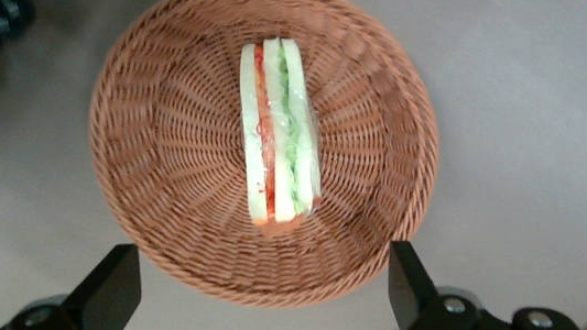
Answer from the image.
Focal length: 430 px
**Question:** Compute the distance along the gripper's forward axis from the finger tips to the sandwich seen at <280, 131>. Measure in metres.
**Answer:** 0.163 metres.

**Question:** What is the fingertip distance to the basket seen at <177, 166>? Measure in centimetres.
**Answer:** 27.3 centimetres.

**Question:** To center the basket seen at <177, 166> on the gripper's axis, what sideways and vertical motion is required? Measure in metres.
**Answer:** 0.124 metres left, then 0.046 metres down.

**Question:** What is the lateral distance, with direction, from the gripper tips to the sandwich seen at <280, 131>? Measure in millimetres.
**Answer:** 19 millimetres left.

